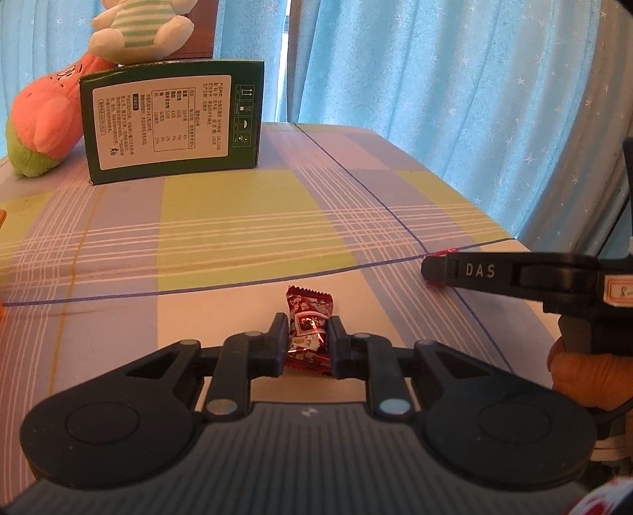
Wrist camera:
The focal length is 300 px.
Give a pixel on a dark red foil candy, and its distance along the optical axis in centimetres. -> 309,331, 14 centimeters
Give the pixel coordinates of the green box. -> 174,123
